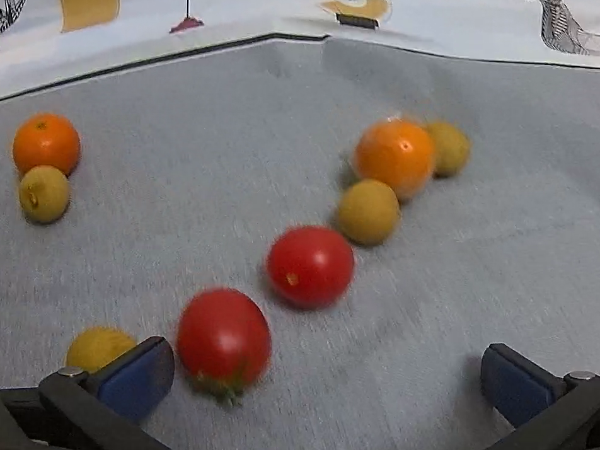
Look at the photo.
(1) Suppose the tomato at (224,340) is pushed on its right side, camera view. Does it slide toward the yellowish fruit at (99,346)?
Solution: yes
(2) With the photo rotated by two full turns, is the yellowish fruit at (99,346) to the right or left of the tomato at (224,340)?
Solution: left
